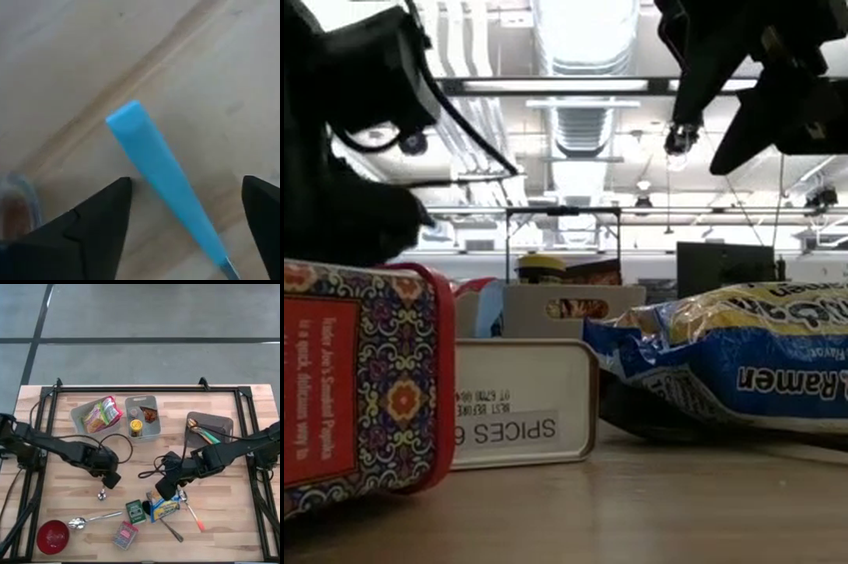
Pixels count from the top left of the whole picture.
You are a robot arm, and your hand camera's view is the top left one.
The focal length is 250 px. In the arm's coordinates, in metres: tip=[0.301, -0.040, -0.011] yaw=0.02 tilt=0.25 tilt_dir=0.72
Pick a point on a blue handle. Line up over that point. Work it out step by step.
Blue handle: at (158, 175)
Spot straight below the gripper: (187, 186)
Error right in the image ≈ -0.014 m
Error up in the image ≈ 0.007 m
Image right, in the arm's axes = (cos(yaw), sin(yaw)) = (cos(0.02), sin(0.02)) = (1.000, 0.020)
Image up, in the arm's axes = (-sin(yaw), cos(yaw)) = (-0.020, 1.000)
Move = error right · image right + error up · image up = -0.014 · (1.000, 0.020) + 0.007 · (-0.020, 1.000) = (-0.014, 0.007) m
New position = tip + move = (0.301, -0.040) + (-0.014, 0.007) = (0.287, -0.033) m
Length of the move = √((-0.014)² + 0.007²) = 0.016 m
Lined up before the move (within 0.02 m)? 0.016 < 0.02, so yes
